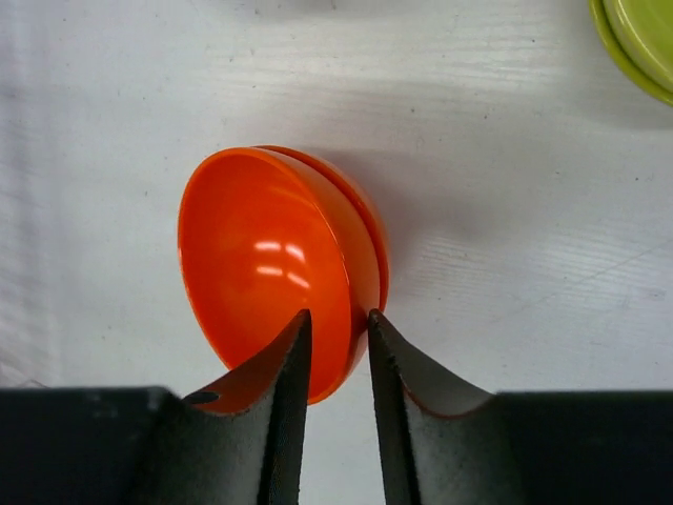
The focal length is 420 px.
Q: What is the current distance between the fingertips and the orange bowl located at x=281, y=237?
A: The separation between the fingertips and the orange bowl located at x=281, y=237 measures 78 millimeters.
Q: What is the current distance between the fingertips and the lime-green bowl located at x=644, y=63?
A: The separation between the fingertips and the lime-green bowl located at x=644, y=63 measures 120 millimeters.
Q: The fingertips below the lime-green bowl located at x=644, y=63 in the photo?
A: Yes.
